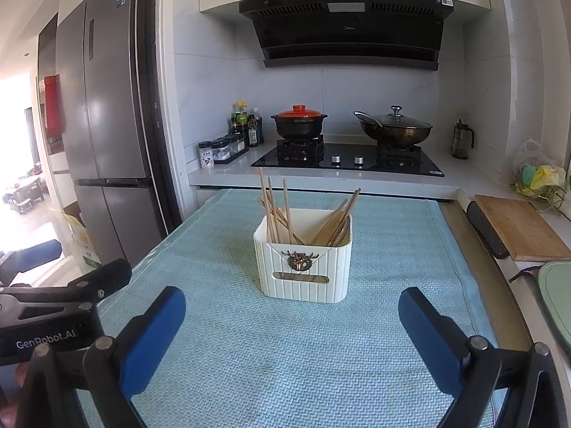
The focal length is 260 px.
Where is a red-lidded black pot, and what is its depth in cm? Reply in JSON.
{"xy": [298, 121], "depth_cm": 102.5}
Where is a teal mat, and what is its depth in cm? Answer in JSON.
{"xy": [295, 361], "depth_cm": 33.6}
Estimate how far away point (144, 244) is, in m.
1.180
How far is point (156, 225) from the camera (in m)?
1.084
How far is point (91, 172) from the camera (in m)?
1.103
